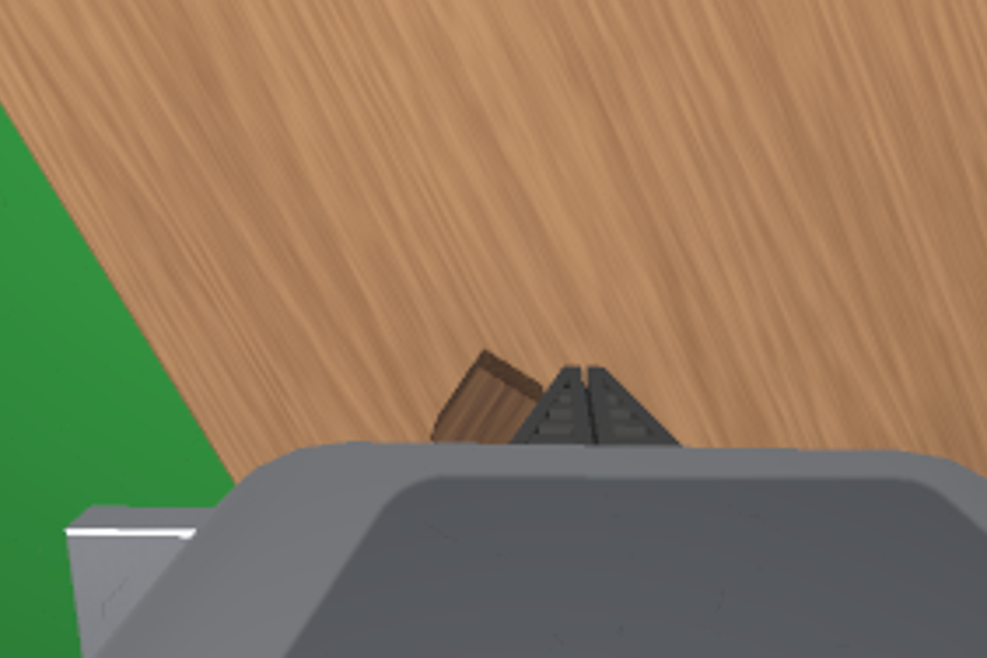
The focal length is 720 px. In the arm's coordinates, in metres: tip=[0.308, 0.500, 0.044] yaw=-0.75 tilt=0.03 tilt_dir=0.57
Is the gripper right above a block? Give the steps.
Block: at (488, 404)
Where the gripper would land: (570, 312)
Offset right in the picture ~ -0.025 m
Offset up in the picture ~ -0.023 m
Picture right, in the arm's axes = (cos(yaw), sin(yaw)) = (cos(-0.75), sin(-0.75)) = (0.732, -0.682)
Picture up, in the arm's axes = (-sin(yaw), cos(yaw)) = (0.682, 0.732)
Move = offset right * picture right + offset up * picture up = -0.025 * (0.732, -0.682) + (-0.023) * (0.682, 0.732) = (-0.034, 0.000) m
New position = tip + move = (0.308, 0.500) + (-0.034, 0.000) = (0.274, 0.500) m
Length of the move = sqrt((-0.034)**2 + 0.000**2) = 0.034 m
Lined up (within 0.02 m)? 0.034 >= 0.02, so no
